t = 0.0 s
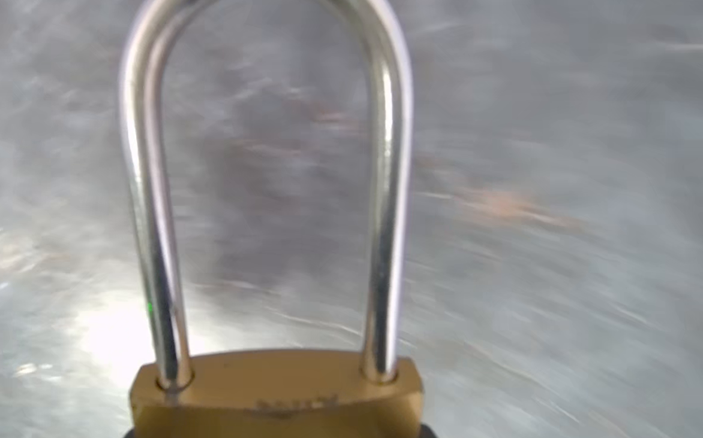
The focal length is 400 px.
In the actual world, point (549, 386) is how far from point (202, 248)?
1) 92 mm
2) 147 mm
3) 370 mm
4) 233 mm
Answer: 2
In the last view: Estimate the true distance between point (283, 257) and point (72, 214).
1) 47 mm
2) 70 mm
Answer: 2
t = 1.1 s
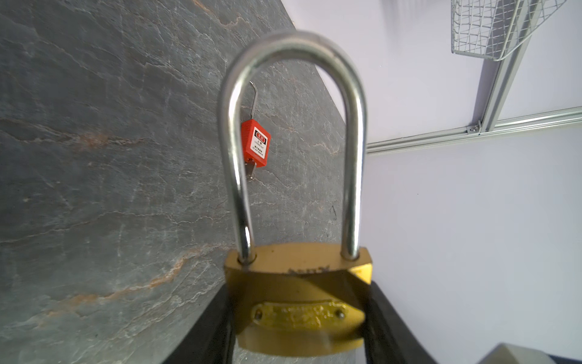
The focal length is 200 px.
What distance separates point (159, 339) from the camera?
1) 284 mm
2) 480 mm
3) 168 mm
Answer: 3
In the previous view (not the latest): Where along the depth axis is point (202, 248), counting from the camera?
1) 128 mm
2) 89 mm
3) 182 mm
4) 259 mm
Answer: 1
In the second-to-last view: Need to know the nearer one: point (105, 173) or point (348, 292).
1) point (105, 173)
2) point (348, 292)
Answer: 1
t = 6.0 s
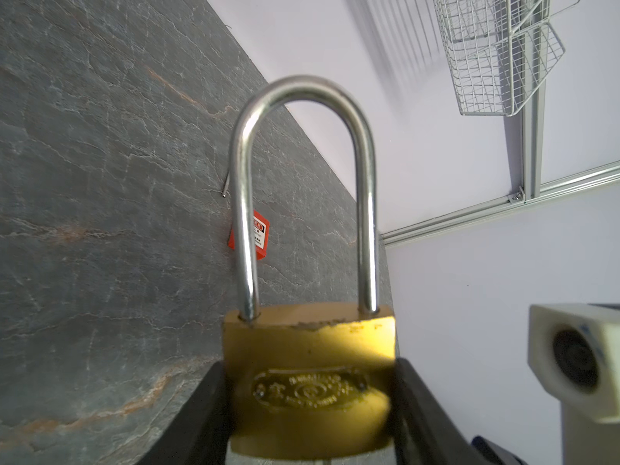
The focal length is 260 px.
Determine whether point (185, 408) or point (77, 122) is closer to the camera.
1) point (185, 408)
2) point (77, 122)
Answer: 1
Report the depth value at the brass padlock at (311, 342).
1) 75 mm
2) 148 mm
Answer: 1
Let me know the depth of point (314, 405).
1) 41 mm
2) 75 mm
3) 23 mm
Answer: 2
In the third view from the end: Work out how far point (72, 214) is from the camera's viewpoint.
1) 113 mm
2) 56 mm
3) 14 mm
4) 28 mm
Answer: 1
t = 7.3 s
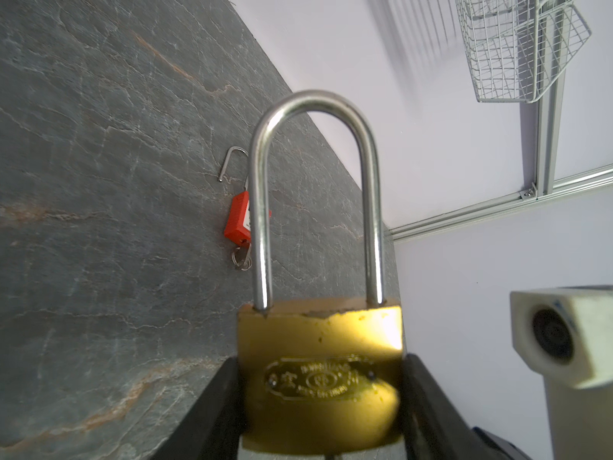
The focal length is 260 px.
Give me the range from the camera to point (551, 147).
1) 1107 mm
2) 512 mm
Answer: 2
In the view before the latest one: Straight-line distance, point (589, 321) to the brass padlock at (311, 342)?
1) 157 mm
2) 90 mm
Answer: 2
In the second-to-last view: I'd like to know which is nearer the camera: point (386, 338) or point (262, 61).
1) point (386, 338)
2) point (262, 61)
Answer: 1
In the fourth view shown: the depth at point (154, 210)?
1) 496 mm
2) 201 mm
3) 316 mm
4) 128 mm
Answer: 2
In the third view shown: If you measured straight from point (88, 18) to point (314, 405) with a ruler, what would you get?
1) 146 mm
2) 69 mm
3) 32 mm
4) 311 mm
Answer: 4
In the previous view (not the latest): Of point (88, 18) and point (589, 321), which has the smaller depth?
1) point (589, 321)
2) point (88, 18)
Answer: 1
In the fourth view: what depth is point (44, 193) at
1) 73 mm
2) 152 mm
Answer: 2
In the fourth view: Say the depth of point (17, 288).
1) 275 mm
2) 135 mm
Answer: 2
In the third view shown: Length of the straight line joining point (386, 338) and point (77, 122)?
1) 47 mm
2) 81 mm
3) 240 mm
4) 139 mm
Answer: 3
